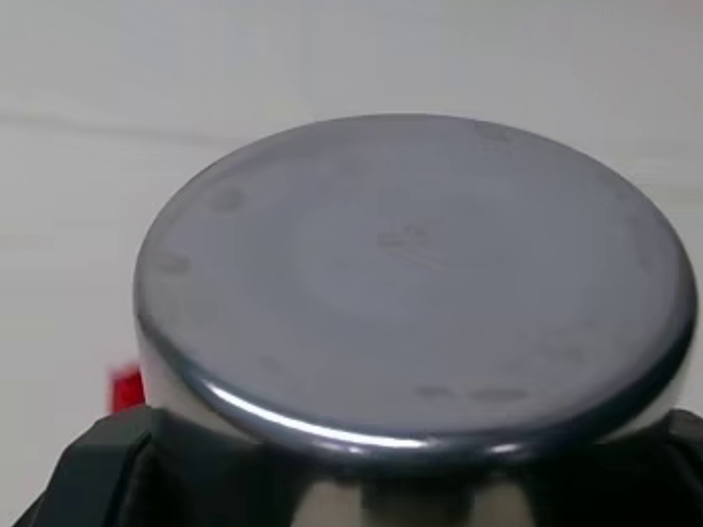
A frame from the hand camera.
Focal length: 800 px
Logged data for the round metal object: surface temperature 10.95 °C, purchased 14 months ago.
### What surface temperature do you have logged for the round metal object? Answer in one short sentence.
Its logged surface temperature is 10.95 °C.

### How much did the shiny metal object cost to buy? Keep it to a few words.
Can't tell from a photo.

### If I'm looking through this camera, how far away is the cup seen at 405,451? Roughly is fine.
6 cm.

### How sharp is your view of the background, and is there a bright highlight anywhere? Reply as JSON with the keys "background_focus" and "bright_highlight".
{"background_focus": "blurry", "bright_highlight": true}

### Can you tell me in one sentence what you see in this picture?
A shiny, round metal object with a flat grey top fills much of the view, with dark gripper parts at the bottom, a pale surface behind and a small bit of red at the left.

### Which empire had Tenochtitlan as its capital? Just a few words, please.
The Aztec Empire

